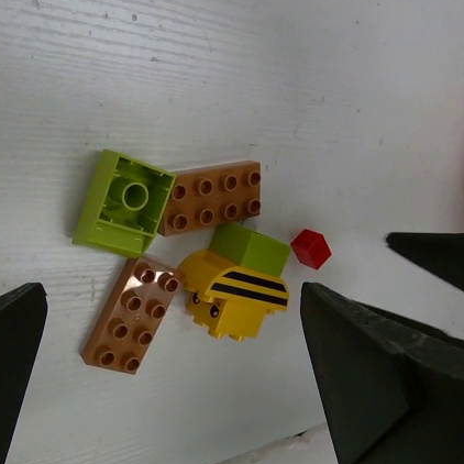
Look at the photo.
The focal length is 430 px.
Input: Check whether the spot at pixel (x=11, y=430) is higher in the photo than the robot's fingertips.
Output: no
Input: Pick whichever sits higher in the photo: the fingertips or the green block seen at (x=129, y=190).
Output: the green block seen at (x=129, y=190)
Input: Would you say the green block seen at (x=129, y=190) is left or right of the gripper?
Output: left
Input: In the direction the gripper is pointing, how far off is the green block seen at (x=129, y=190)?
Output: approx. 6.5 centimeters
